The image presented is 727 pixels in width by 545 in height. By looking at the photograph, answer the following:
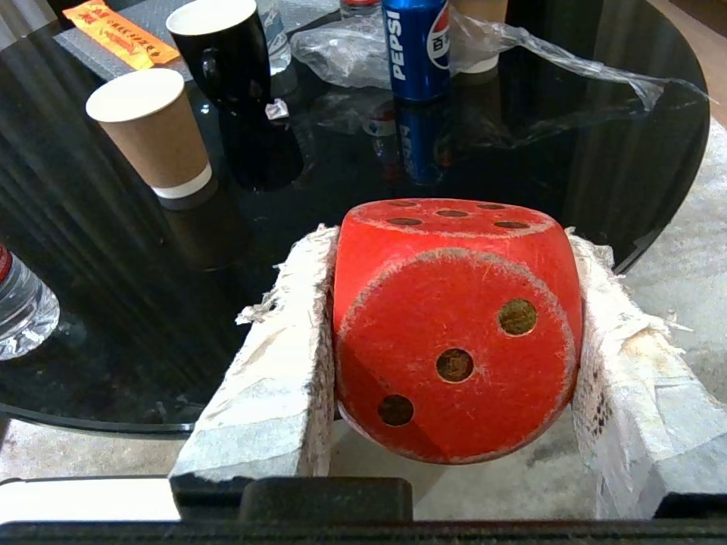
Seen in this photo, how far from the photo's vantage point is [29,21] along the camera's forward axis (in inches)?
54.46

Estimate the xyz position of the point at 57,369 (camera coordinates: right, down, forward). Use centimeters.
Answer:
(-22.2, 7.0, 37.1)

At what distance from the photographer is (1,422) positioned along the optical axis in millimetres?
867

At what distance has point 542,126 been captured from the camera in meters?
0.476

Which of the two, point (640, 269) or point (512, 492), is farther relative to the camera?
point (640, 269)

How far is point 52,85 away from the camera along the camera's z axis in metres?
0.671

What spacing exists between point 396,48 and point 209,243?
0.268 metres

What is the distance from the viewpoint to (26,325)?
1.219 feet

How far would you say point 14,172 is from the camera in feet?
1.809

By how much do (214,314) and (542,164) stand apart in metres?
0.316

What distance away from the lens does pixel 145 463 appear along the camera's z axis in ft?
2.554

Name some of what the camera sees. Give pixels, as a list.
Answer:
- red die (452, 332)
- round black glass tabletop (70, 250)

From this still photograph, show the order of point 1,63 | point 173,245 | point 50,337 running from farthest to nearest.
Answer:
1. point 1,63
2. point 173,245
3. point 50,337

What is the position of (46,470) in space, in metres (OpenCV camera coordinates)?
(-0.492, 0.309, 0.794)

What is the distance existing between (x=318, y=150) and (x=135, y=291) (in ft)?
0.711

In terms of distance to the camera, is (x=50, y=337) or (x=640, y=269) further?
(x=640, y=269)

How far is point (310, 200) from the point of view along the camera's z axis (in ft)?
1.490

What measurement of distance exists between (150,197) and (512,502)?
0.585 metres
